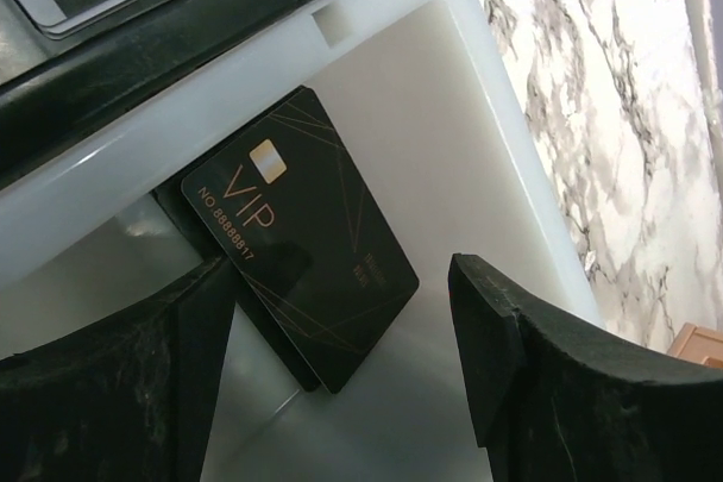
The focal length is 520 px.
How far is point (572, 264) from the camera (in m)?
0.14
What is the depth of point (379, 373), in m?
0.17
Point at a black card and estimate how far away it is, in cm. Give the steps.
Location: (276, 193)
Endpoints: (252, 287), (373, 199)
Size in pixels = √((373 - 252)² + (287 - 199)²) = 150 px
Real size ≈ 5.1 cm
Depth = focal length × real size / size in pixels = 520 × 5.1 / 150 = 17.7 cm
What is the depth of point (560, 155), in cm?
25.3
